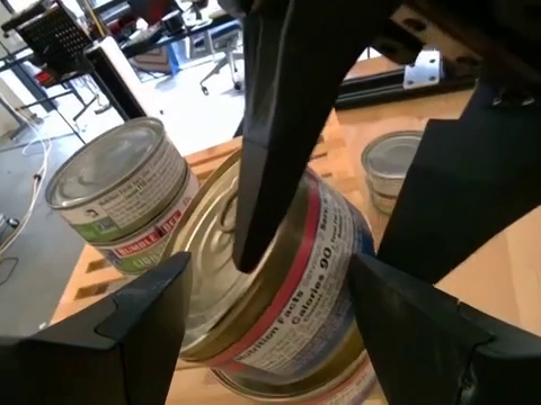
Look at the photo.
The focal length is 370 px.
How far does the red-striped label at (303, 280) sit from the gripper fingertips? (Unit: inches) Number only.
0.5

